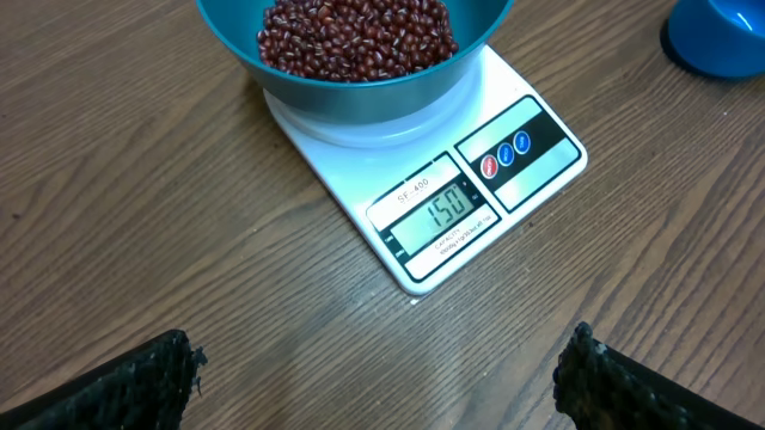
Q1. I need the approach-axis distance from the fingertips to the display seen at 446,209.
1. 146 mm 2. 258 mm
A1. 1

